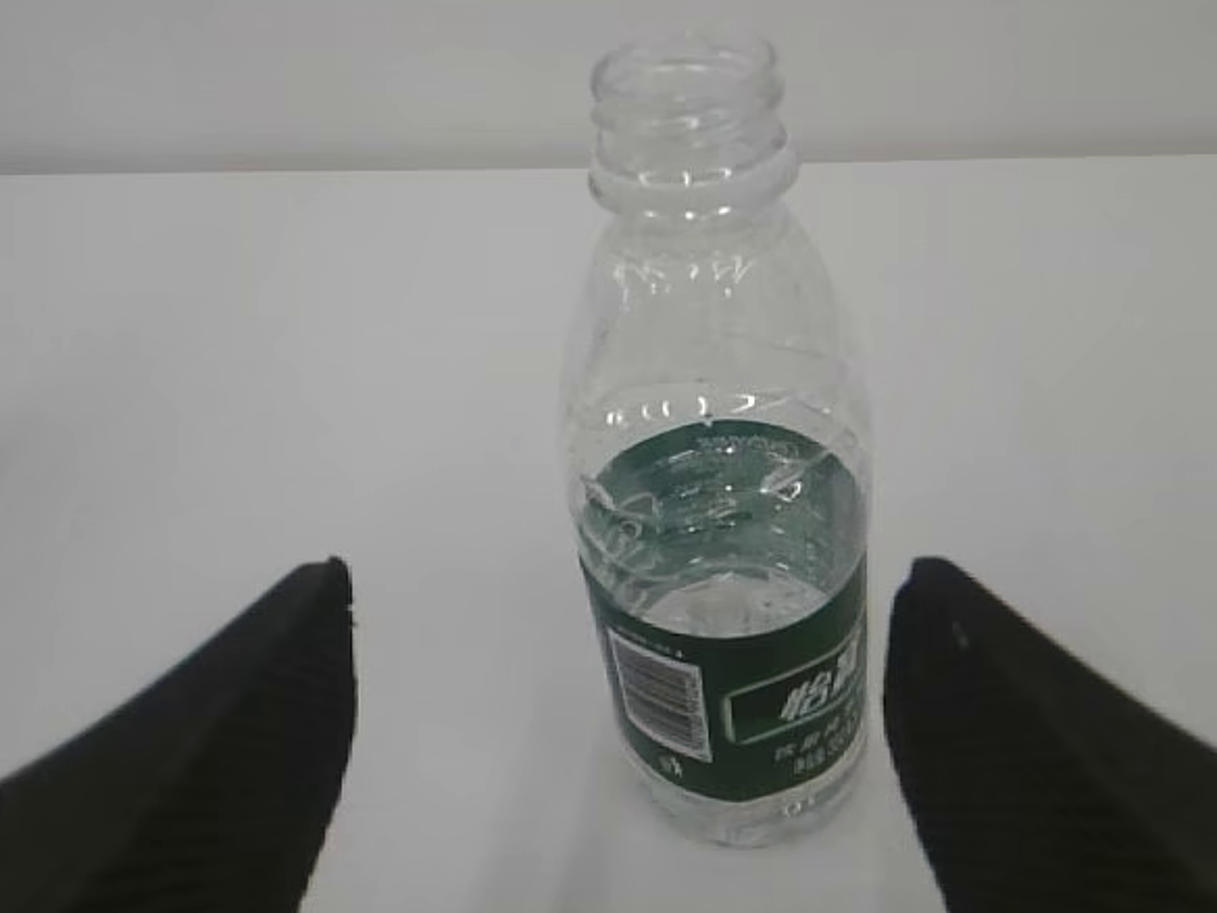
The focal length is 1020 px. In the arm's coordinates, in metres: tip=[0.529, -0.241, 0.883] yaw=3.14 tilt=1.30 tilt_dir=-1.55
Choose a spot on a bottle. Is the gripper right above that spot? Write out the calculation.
Bottle: at (724, 545)
Spot straight below the gripper: below the picture
Gap right in the picture: about 0.017 m
Gap up in the picture: about 0.044 m
Picture right, in the arm's axes = (cos(yaw), sin(yaw)) = (cos(3.14), sin(3.14)) = (-1.000, 0.002)
Picture up, in the arm's axes = (-sin(yaw), cos(yaw)) = (-0.002, -1.000)
Move = gap right * picture right + gap up * picture up = 0.017 * (-1.000, 0.002) + 0.044 * (-0.002, -1.000) = (-0.017, -0.044) m
Goal = tip + move = (0.529, -0.241) + (-0.017, -0.044) = (0.512, -0.285) m
Length of the move = sqrt((-0.017)^2 + (-0.044)^2) = 0.047 m
Lined up (within 0.02 m)? 0.047 >= 0.02, so no
